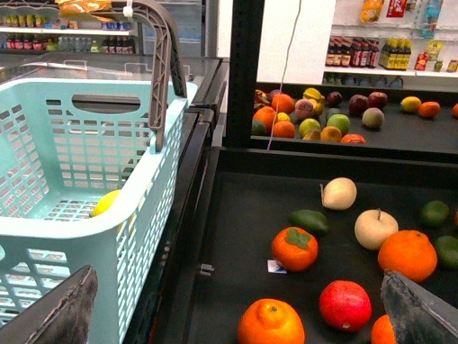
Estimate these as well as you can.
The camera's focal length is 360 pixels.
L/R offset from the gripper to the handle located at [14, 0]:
0.182 m left
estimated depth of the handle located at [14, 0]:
0.321 m
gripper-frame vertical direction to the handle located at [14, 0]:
up
